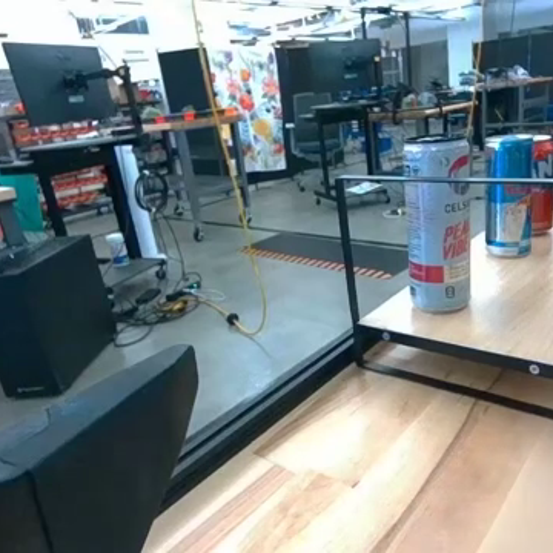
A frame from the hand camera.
planar TCP move to the soda can at (435,154) (inches; count right and up as positive): 2.7, 0.6
jaw tips to the soda can at (435,154) forward along the approach axis (inches): 12.9
